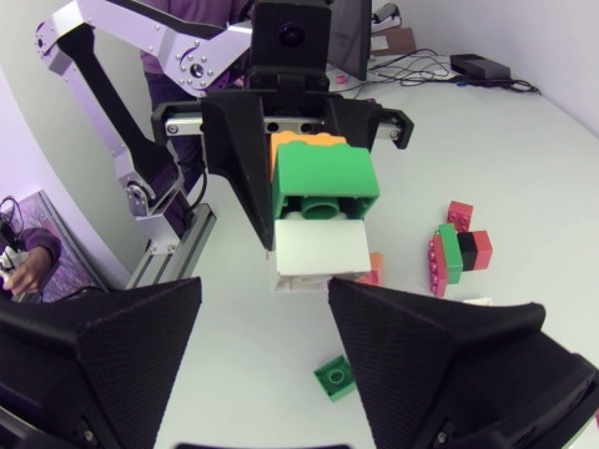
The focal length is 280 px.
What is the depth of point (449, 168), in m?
0.40
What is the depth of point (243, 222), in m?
0.47
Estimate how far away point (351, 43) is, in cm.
74.6
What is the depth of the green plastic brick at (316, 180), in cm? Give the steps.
Physical span ≈ 3.2 cm
Endpoints: (273, 180), (376, 180)
Span in pixels = 376 - 273 = 103 px
Depth = focal length * physical span / span in pixels = 280 * 3.2 / 103 = 8.7 cm
